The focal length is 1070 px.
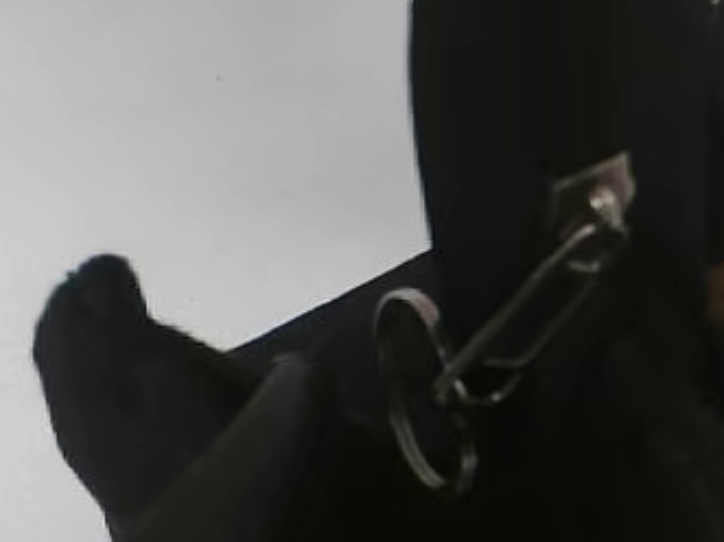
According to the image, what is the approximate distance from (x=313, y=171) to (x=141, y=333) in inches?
8.17

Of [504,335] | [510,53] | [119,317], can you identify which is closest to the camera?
[510,53]

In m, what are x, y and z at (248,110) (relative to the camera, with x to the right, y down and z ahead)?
(-0.036, -0.051, 0.347)

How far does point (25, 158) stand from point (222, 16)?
7.6cm

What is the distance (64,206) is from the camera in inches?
13.24

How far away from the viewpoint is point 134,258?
33.4 cm

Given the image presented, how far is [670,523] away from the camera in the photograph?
0.090m

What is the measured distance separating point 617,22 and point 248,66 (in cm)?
27.7

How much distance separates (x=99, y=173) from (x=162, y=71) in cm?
3.9

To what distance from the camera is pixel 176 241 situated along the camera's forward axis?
0.335 metres

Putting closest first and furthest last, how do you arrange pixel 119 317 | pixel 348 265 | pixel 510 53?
1. pixel 510 53
2. pixel 119 317
3. pixel 348 265

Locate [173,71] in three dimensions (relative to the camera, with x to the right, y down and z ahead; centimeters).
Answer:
(-5.9, -6.4, 34.9)

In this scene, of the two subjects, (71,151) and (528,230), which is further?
(71,151)

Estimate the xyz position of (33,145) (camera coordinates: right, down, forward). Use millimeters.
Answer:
(-99, -39, 341)

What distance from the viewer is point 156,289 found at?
332mm

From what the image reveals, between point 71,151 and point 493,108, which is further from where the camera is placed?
point 71,151

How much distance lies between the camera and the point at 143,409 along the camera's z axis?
147 millimetres

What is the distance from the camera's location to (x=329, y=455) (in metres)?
0.111

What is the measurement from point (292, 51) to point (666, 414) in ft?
0.891

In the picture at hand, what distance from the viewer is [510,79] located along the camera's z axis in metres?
0.086

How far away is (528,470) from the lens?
0.386 ft
